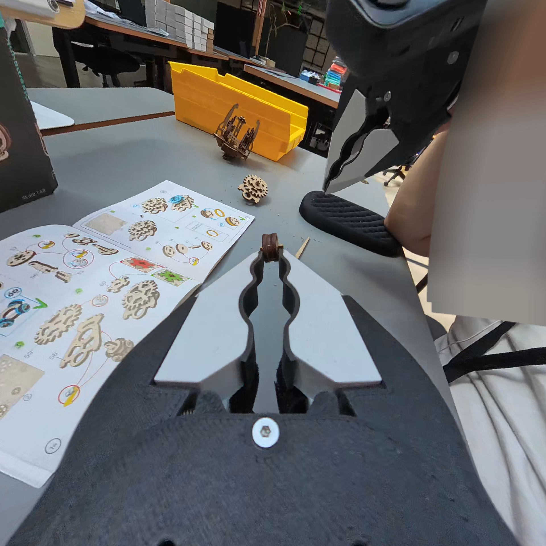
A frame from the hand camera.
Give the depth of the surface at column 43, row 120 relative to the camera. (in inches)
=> Approx. 13.8 inches.
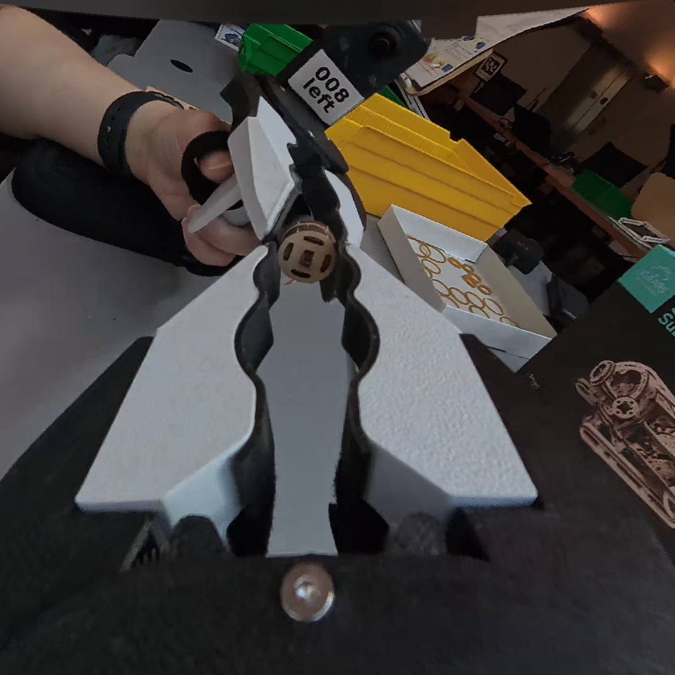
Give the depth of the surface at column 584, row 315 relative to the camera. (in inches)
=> Approx. 15.4 inches.
